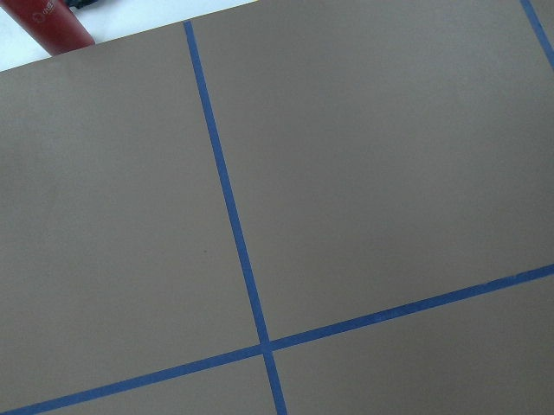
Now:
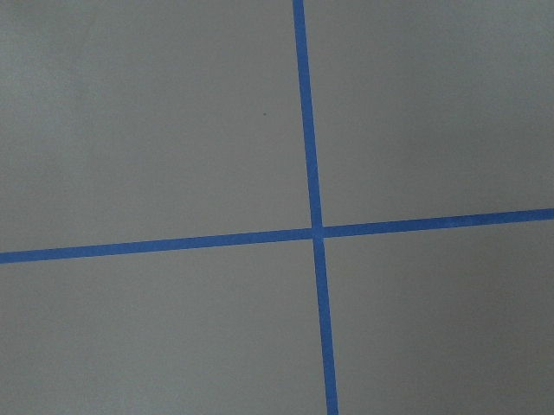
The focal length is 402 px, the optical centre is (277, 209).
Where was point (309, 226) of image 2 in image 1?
[258, 342]
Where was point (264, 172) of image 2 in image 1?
[212, 302]
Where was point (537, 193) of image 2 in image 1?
[446, 278]
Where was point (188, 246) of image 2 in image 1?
[154, 381]
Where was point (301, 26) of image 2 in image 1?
[224, 175]
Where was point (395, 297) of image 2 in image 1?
[344, 395]
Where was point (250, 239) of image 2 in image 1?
[208, 365]
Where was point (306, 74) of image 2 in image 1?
[234, 213]
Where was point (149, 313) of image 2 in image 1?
out of view
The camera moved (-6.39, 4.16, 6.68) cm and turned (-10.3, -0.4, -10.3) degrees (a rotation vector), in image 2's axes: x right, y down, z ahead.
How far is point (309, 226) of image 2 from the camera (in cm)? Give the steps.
Same point in image 1: (258, 342)
Lens distortion: small
Corrected for the turn = (258, 342) rotated by (10.3, 0.4, 10.3) degrees = (245, 261)
Disparity in x = 245 - 309 = -64 px
Pixels from centre = 245 - 277 = -32 px
Depth = (focal length × move right - pixels from centre × move ahead) / disparity = (402 × (-6.39) - (-32) × 6.68) / (-64) = (-2568.78 - (-213.76)) / (-64) = -2355.02 / (-64) = 36.8 cm
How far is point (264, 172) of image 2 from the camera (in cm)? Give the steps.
Same point in image 1: (212, 302)
Lens distortion: small
Corrected for the turn = (212, 302) rotated by (10.3, 0.4, 10.3) degrees = (207, 216)
Disparity in x = 207 - 264 = -57 px
Pixels from centre = 207 - 277 = -70 px
Depth = (focal length × move right - pixels from centre × move ahead) / disparity = (402 × (-6.39) - (-70) × 6.68) / (-57) = (-2568.78 - (-467.6)) / (-57) = -2101.18 / (-57) = 36.9 cm
